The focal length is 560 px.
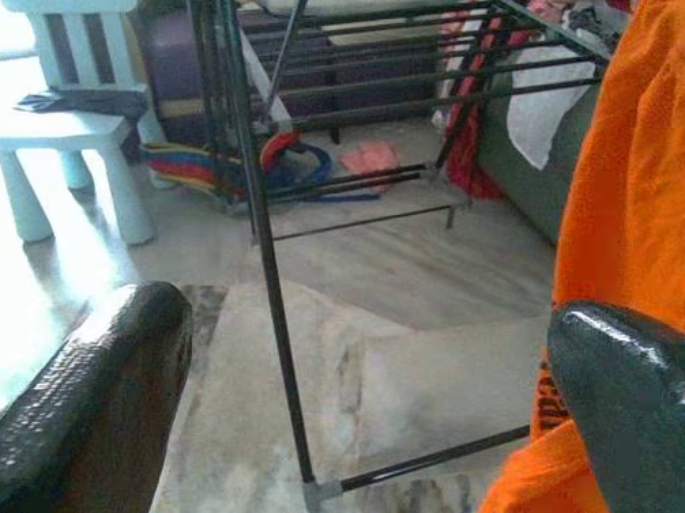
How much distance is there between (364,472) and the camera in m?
0.871

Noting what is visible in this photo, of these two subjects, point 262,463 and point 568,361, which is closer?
point 568,361

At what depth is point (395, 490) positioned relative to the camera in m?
0.850

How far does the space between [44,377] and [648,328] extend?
0.082 m

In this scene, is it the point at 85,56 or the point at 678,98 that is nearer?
the point at 678,98

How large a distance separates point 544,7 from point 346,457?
3.156 feet

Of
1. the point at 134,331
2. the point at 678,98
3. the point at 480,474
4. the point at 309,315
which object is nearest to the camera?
the point at 134,331

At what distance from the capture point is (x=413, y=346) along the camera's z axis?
1.068 meters

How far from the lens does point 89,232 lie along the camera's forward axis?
133.6cm

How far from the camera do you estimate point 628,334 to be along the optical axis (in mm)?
80

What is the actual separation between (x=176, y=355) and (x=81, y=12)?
138.3cm

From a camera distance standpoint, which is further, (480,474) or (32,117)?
(32,117)

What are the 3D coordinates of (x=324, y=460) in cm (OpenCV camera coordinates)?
(-2.8, 33.1, 88.5)

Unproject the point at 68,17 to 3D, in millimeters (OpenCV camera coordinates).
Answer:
(-603, -528, 1237)

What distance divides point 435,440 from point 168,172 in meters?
0.830

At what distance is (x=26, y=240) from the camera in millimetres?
1315

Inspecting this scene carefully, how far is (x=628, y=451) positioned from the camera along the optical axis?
0.077 meters

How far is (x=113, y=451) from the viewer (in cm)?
6.8

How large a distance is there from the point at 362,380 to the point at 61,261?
0.752 metres

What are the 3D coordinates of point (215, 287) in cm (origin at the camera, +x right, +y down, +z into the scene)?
(-27.1, 6.8, 119.2)

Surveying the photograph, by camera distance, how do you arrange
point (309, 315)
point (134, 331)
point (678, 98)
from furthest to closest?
1. point (309, 315)
2. point (678, 98)
3. point (134, 331)

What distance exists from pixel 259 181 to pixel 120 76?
85.6 centimetres

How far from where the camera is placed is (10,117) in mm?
1201
